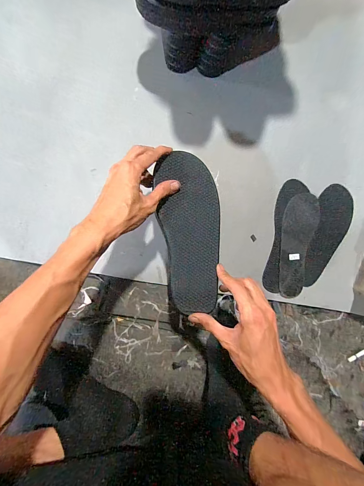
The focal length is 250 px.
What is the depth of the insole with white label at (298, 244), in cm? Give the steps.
Edges: (308, 192), (282, 297)
Real span ≈ 23.9 cm
Span in pixels = √((308 − 282)² + (297 − 192)²) = 108 px
Distance from the camera = focal length × real span ÷ span in pixels = 250 × 23.9 ÷ 108 = 55.3 cm
